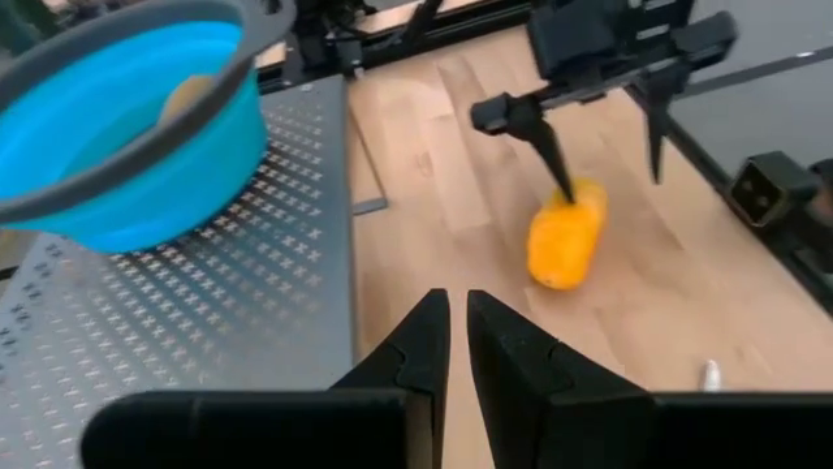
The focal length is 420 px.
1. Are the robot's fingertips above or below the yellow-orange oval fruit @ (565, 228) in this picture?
In the picture, the robot's fingertips are below the yellow-orange oval fruit @ (565, 228).
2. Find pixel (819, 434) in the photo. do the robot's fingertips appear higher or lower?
In the photo, the robot's fingertips appear higher than pixel (819, 434).
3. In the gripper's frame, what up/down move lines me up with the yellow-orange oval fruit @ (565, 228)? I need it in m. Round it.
The gripper should go 0.05 m down.
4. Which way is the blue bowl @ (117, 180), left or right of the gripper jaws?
Left!
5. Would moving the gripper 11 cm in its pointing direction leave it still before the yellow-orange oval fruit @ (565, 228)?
yes
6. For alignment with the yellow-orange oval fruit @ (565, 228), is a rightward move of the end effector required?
yes
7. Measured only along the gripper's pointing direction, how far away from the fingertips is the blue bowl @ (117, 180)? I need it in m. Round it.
About 0.09 m along the axis.
